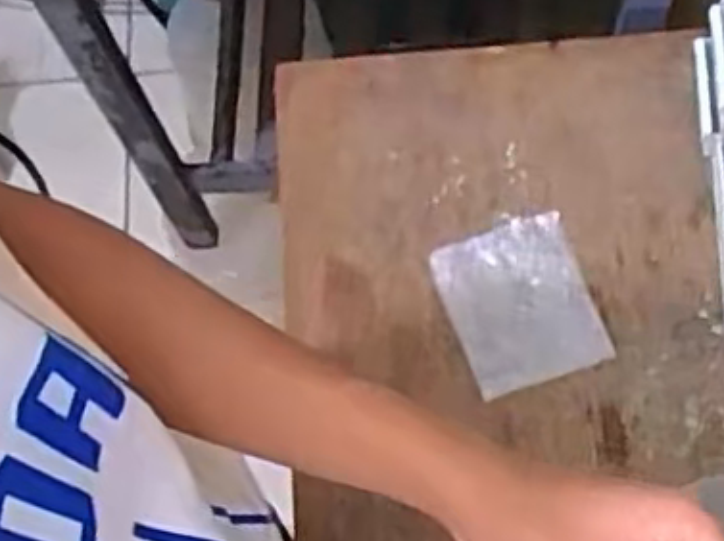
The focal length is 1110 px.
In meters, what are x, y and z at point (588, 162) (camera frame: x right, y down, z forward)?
(0.171, -0.083, 0.833)

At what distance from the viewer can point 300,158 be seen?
0.857m

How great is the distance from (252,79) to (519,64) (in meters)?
0.514

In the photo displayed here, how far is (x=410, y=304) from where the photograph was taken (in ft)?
2.644

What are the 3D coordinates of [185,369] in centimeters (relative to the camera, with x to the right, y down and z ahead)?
(-7.2, 4.1, 47.7)

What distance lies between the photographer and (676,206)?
809 millimetres

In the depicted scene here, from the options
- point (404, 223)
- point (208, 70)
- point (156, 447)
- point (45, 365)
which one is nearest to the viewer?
point (45, 365)

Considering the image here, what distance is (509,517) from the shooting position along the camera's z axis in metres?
0.436

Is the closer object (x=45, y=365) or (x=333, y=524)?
(x=45, y=365)

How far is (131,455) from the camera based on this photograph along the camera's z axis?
0.418m

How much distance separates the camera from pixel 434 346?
79.8 centimetres

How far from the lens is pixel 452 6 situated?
5.082 ft

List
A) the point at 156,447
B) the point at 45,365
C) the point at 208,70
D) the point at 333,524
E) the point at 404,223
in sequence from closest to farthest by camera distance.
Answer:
the point at 45,365 → the point at 156,447 → the point at 333,524 → the point at 404,223 → the point at 208,70

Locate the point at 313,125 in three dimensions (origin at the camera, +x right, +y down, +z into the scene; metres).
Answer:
(-0.035, -0.111, 0.870)

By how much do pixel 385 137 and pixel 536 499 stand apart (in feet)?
1.534

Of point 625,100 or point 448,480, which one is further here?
point 625,100

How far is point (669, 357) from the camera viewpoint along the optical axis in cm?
76.6

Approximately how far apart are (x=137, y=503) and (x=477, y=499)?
0.129 meters

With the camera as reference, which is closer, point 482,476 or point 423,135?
point 482,476

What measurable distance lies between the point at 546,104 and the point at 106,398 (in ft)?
1.755

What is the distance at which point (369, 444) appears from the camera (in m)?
0.460

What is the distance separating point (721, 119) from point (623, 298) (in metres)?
0.146

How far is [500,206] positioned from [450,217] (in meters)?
0.038
